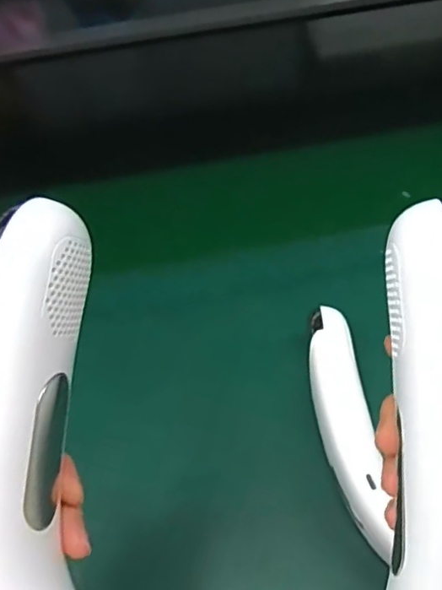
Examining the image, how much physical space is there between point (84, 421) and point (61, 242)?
0.973 ft

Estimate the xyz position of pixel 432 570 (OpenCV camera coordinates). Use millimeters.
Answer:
(67, 86, 174)

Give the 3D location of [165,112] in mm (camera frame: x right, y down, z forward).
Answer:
(-100, -342, 1048)

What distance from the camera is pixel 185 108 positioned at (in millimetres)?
1051

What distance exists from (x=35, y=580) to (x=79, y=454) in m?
0.268

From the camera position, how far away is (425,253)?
175mm

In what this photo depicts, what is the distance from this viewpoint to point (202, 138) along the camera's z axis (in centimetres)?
109.3

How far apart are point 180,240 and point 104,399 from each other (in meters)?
0.161

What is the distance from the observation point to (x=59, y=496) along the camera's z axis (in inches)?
9.67

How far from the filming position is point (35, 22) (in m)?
1.630

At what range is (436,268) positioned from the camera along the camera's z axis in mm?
171

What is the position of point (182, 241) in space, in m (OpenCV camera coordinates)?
(-0.035, -0.052, 0.539)

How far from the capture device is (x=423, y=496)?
0.175 m

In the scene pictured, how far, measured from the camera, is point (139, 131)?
1.062m

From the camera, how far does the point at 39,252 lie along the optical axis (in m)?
0.216
